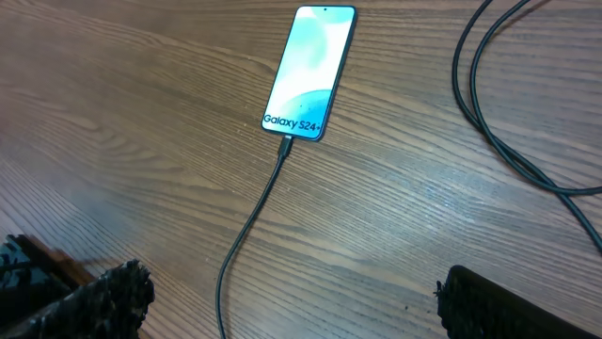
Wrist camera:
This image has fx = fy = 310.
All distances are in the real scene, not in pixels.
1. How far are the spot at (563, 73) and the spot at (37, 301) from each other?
roughly 60.3 cm
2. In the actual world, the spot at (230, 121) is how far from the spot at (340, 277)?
roughly 22.0 cm
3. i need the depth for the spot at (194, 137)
roughly 39.2 cm
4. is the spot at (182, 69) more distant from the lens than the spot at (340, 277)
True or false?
true
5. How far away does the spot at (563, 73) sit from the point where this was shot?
roughly 26.2 cm
